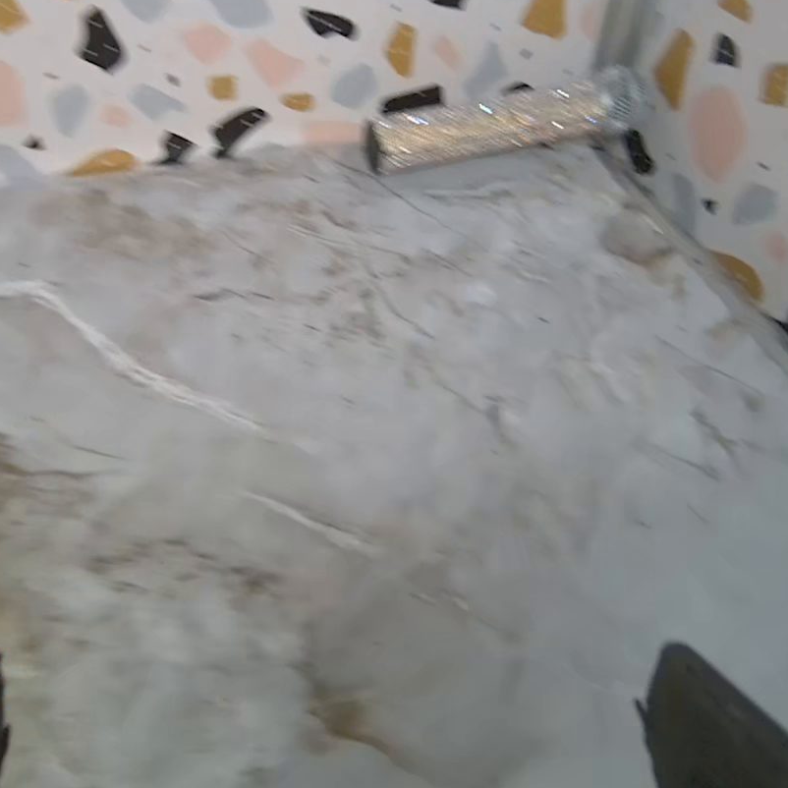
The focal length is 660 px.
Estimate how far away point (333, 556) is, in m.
0.287
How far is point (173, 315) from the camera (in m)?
0.392
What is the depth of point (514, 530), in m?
0.295
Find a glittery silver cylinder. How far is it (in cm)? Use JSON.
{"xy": [435, 135], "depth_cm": 47.6}
